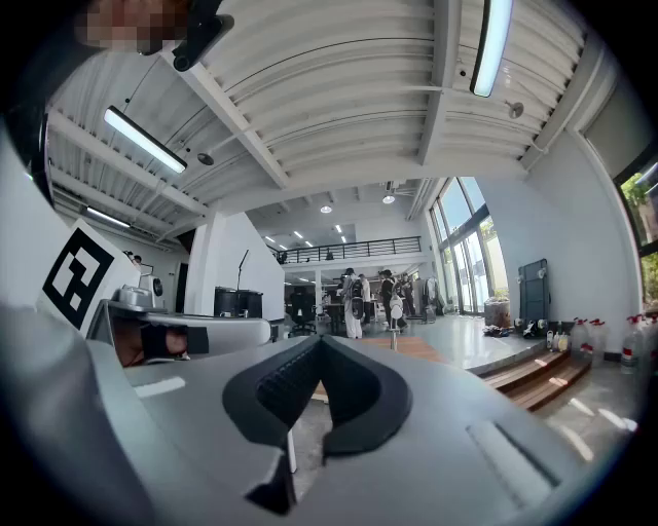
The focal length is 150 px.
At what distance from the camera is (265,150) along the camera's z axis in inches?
62.79

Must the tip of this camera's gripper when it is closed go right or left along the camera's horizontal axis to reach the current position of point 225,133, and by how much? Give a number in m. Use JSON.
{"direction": "left", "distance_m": 1.139}

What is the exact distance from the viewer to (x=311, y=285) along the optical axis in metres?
7.489

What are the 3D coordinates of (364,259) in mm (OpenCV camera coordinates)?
(1797, -3, 7189)

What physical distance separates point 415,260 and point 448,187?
3.478 meters

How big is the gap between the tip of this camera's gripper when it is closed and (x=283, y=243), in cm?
860.9

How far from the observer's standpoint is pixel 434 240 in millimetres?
5796

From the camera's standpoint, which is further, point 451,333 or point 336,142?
point 451,333

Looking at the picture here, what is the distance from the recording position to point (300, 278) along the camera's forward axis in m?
7.527

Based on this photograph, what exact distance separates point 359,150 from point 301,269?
6.391 metres

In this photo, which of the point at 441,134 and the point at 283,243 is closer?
the point at 441,134

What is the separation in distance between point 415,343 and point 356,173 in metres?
2.036

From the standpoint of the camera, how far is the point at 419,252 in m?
6.650

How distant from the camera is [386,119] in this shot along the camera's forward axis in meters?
1.267

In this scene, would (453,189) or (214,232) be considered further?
(453,189)

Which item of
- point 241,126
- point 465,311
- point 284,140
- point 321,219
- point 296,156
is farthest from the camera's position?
point 321,219

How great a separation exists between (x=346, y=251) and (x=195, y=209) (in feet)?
20.398

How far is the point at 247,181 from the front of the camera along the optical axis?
2.122 meters

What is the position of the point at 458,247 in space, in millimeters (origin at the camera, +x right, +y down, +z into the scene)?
(4512, -425, 4385)

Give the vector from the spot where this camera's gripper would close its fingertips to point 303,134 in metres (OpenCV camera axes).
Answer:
(-0.246, -1.470, 1.358)

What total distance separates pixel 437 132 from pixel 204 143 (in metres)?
2.658

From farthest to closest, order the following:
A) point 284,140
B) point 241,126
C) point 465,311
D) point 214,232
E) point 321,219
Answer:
point 321,219 → point 465,311 → point 214,232 → point 284,140 → point 241,126

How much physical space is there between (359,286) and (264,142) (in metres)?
2.955

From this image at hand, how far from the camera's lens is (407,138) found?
4.765 ft

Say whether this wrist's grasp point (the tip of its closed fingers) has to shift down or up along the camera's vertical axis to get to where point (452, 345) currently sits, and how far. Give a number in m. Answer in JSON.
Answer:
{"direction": "down", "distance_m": 1.366}

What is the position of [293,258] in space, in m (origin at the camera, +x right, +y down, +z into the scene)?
(-1.717, -0.057, 8.021)

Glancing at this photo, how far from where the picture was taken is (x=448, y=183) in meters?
4.201
